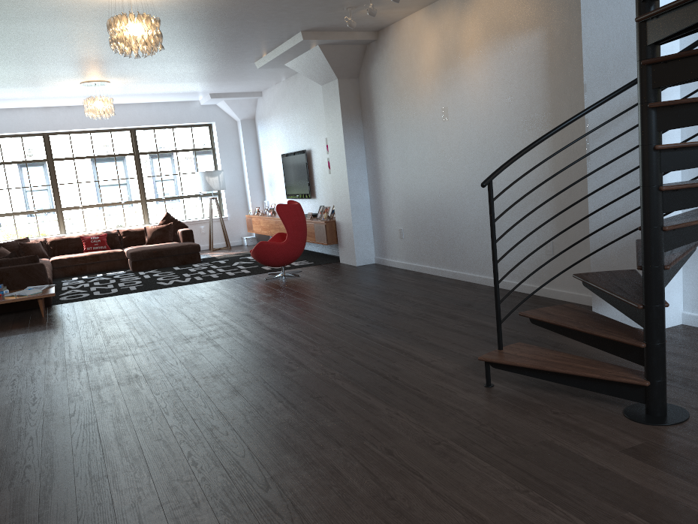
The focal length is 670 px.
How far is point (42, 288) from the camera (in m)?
8.014
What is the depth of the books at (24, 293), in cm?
766.0
